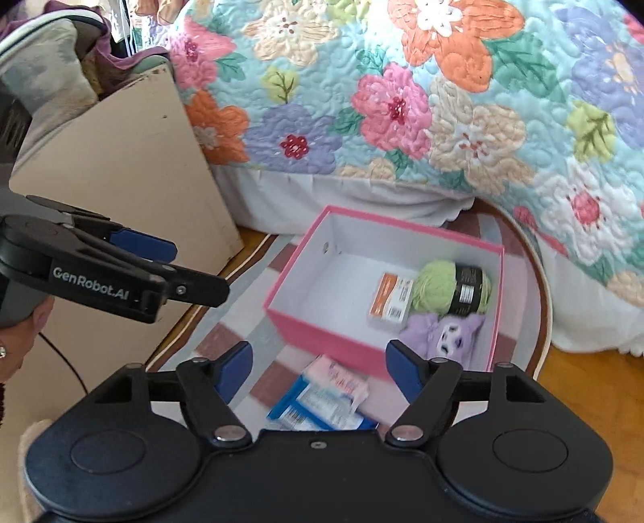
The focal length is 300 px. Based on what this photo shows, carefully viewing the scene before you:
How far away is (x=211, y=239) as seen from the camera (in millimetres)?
511

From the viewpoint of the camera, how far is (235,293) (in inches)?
20.63

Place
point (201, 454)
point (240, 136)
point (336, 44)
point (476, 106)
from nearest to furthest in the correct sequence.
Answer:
1. point (201, 454)
2. point (476, 106)
3. point (336, 44)
4. point (240, 136)

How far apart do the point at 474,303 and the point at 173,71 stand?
2.076ft

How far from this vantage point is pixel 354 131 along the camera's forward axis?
0.443m

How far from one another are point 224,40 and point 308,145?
0.779 ft

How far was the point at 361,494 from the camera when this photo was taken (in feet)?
0.132

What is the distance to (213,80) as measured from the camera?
377 mm

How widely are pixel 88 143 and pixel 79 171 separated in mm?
37

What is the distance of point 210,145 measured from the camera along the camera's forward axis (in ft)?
1.573

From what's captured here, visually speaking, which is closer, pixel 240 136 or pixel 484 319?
pixel 484 319

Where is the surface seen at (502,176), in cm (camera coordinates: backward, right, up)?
(-30.6, 22.5, 12.7)

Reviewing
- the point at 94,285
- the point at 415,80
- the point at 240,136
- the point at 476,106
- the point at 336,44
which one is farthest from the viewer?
the point at 240,136

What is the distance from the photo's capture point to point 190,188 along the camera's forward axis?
431 mm

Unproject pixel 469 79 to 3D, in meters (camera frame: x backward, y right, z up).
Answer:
(-0.234, 0.157, 0.209)

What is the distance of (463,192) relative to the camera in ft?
1.351

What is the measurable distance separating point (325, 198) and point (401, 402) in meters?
0.361

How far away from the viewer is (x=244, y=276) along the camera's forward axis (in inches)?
21.48

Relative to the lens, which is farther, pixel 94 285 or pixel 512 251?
pixel 512 251

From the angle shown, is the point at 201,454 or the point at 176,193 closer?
the point at 201,454

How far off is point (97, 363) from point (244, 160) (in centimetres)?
43.4

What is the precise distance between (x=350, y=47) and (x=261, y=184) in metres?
0.295

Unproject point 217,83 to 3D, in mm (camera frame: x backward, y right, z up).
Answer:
(-379, -161, 308)
